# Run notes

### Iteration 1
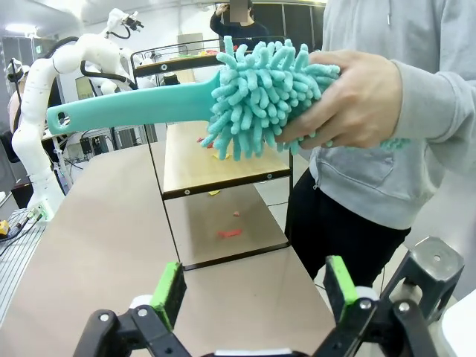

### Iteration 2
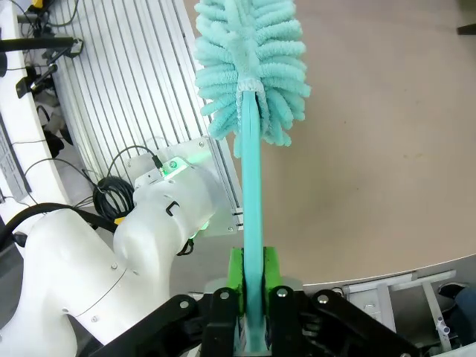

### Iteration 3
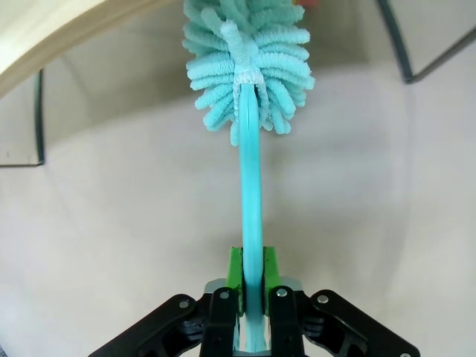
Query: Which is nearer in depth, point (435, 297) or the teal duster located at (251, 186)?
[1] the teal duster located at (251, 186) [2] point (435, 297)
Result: 1
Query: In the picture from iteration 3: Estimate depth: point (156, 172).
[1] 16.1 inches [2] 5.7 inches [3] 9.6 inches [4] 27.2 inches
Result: 3
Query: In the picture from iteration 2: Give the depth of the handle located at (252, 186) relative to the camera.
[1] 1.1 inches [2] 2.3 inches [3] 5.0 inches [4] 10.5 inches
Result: 3
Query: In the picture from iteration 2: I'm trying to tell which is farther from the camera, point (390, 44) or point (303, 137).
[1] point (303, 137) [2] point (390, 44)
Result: 1
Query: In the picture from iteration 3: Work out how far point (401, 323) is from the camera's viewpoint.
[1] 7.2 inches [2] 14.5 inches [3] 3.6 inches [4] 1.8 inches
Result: 1
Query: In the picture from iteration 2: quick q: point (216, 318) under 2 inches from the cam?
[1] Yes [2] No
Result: 2
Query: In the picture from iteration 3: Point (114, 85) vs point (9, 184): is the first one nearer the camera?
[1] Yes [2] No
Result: 1
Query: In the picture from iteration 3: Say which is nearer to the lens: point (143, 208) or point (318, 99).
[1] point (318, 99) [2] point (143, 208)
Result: 1
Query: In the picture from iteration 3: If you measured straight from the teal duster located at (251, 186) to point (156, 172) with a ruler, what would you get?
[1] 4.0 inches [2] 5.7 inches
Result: 2
